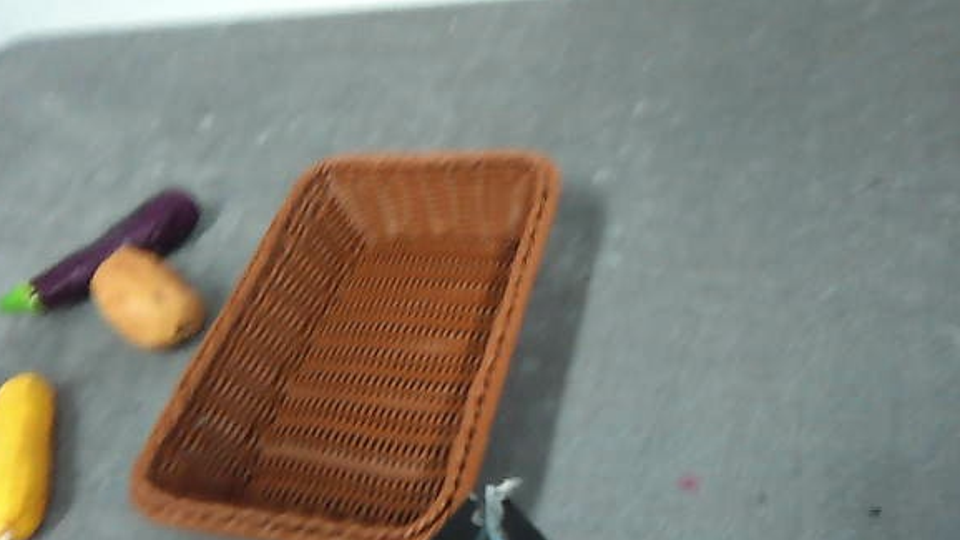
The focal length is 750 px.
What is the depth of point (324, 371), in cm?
49.0
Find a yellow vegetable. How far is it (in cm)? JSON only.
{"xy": [5, 499], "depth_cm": 45.2}
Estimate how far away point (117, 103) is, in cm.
76.4
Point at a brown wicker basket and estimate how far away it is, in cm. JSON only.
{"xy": [326, 419], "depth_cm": 46.5}
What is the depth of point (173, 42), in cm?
81.9
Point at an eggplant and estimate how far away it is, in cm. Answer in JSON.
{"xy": [156, 228], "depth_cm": 58.5}
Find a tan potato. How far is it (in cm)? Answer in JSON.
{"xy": [153, 308], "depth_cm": 51.2}
